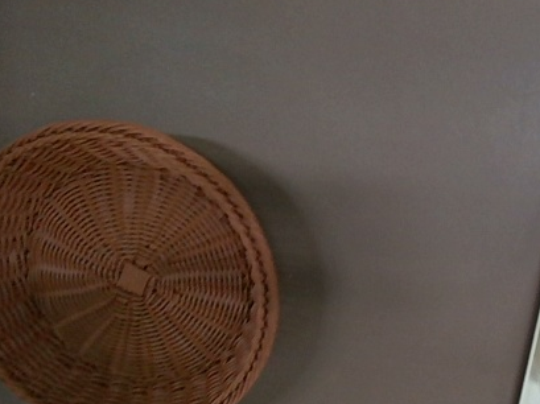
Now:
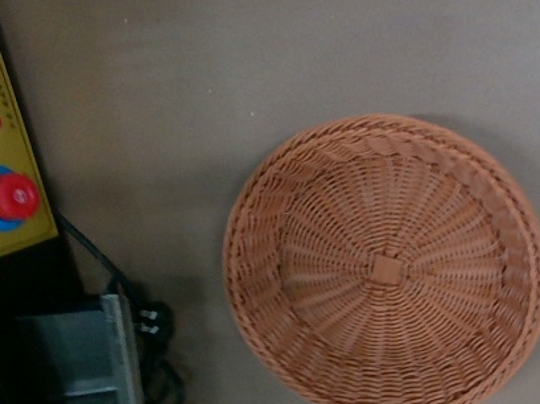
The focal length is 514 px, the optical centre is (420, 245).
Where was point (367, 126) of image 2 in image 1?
[125, 133]
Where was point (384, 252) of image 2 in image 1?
[134, 261]
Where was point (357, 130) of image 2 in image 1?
[114, 134]
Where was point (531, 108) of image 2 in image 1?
[303, 158]
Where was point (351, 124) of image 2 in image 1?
[110, 128]
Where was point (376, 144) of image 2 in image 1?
[140, 154]
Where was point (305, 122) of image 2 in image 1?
[85, 115]
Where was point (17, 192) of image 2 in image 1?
out of view
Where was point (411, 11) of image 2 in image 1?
[207, 39]
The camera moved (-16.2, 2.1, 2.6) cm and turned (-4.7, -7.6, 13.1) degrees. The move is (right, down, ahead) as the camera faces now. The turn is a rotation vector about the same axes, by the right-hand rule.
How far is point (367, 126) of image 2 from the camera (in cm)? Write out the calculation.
In image 1: (125, 133)
Lens distortion: small
Corrected for the turn = (125, 133) rotated by (4.7, 7.6, -13.1) degrees = (185, 157)
Disparity in x = 185 - 367 = -182 px
Pixels from centre = 185 - 420 = -235 px
Depth = (focal length * move right - pixels from centre * move ahead) / disparity = (514 * (-16.2) - (-235) * 2.6) / (-182) = (-8326.8 - (-611)) / (-182) = -7715.8 / (-182) = 42.4 cm
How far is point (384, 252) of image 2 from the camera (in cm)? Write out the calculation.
In image 1: (134, 261)
Lens distortion: small
Corrected for the turn = (134, 261) rotated by (4.7, 7.6, -13.1) degrees = (224, 272)
Disparity in x = 224 - 384 = -160 px
Pixels from centre = 224 - 420 = -196 px
Depth = (focal length * move right - pixels from centre * move ahead) / disparity = (514 * (-16.2) - (-196) * 2.6) / (-160) = (-8326.8 - (-509.6)) / (-160) = -7817.2 / (-160) = 48.9 cm
